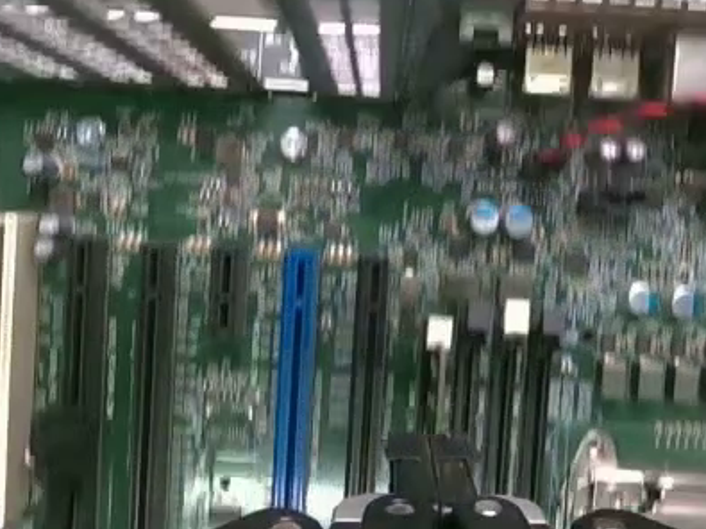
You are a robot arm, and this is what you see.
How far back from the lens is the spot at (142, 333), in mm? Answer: about 205 mm
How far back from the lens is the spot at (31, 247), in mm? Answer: about 201 mm
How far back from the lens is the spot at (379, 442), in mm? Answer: about 205 mm
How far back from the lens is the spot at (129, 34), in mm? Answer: about 144 mm
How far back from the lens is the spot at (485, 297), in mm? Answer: about 197 mm
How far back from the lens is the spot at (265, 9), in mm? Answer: about 121 mm
